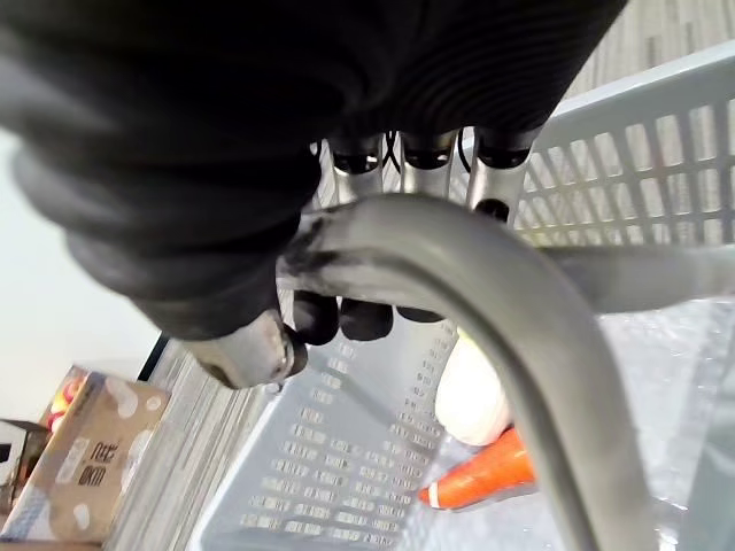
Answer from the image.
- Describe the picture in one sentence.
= A black and silver robotic hand is at the grey handle of a plastic basket holding an orange carrot-shaped item and a pale rounded item, with a cardboard box off to the left.
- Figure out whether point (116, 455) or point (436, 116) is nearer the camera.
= point (436, 116)
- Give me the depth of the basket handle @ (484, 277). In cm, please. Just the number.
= 6.7
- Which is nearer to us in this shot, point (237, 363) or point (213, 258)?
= point (213, 258)
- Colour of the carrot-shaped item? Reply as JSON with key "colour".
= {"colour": "orange"}
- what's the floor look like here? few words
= grey wood-look planks
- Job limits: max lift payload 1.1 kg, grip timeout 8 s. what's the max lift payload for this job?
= The max lift payload is 1.1 kg.
